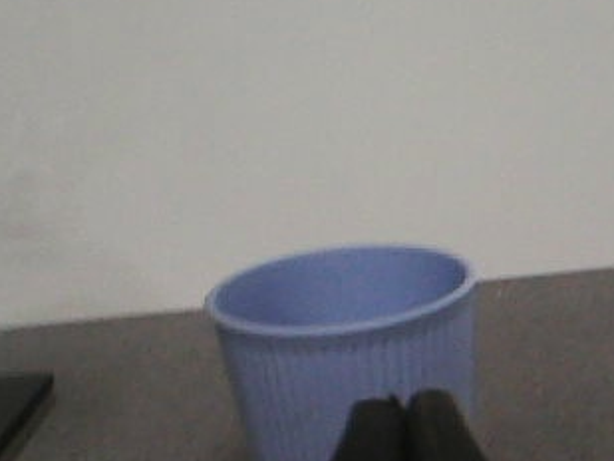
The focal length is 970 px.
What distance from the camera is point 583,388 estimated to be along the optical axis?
0.449 m

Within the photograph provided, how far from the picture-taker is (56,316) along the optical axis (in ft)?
2.100

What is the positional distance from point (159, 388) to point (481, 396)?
168 mm

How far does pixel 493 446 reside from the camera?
0.406m

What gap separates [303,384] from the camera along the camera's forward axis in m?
0.270

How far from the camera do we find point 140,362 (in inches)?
21.36

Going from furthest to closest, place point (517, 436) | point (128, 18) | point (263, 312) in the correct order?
point (128, 18) > point (517, 436) > point (263, 312)

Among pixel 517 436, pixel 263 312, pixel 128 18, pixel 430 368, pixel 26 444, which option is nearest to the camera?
pixel 430 368

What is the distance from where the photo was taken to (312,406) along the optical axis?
0.891 ft

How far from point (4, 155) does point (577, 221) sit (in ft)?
1.170

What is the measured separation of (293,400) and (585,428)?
18.7 centimetres

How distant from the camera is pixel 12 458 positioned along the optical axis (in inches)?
18.28

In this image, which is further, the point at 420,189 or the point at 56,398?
the point at 420,189

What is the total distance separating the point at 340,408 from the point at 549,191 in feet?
1.223

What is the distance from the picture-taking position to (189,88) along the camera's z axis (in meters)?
0.602

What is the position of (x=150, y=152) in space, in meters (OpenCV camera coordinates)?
(-0.096, -0.049, 0.613)

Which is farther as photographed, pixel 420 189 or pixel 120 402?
pixel 420 189

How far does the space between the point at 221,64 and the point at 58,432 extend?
23.5cm

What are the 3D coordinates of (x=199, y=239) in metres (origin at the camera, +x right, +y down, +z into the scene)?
(-0.067, 0.005, 0.625)

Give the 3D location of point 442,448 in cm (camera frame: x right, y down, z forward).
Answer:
(1.3, 2.1, 9.5)

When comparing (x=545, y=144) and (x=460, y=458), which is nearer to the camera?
(x=460, y=458)

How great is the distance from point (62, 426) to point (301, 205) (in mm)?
202

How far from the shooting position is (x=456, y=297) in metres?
0.273
